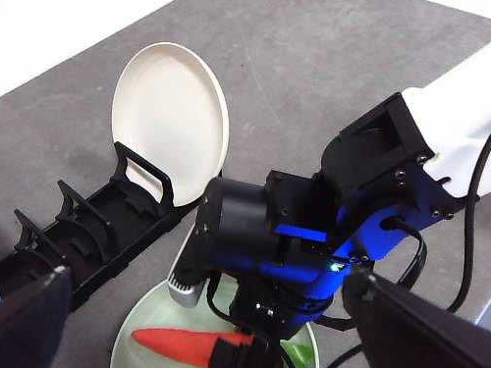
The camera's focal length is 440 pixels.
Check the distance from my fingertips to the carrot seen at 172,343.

The carrot seen at 172,343 is 0.338 meters away.

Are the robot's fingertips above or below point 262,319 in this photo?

In the photo, the robot's fingertips are above point 262,319.

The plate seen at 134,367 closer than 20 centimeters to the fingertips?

No

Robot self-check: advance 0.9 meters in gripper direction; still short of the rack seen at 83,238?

No

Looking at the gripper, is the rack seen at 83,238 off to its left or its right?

I'd say left.

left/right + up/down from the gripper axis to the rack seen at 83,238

The alignment correction needed for the rack seen at 83,238 in gripper coordinates is 0.151 meters left and 0.174 meters down.

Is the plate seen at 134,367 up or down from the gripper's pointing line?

In the gripper's own frame, the vertical direction toward the plate seen at 134,367 is down.

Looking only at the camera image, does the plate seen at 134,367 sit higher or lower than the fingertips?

The plate seen at 134,367 is lower in the camera image.

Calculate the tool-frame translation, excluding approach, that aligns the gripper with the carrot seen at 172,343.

The gripper should go 0.036 meters left and 0.228 meters down.

